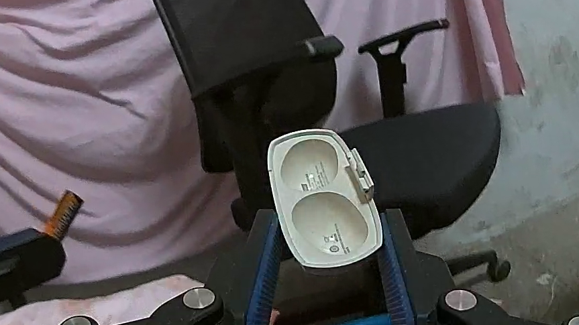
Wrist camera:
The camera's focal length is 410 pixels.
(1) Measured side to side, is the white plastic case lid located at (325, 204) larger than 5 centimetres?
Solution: no
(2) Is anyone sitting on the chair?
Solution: No, the chair is empty.
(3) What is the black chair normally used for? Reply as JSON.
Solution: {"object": "black chair", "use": "sitting"}
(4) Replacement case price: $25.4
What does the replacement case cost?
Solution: $25.4
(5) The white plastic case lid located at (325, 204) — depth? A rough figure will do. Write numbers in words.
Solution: twelve centimetres
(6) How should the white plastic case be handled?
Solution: Hold it gently by its sides and avoid straining the small latch on its edge.
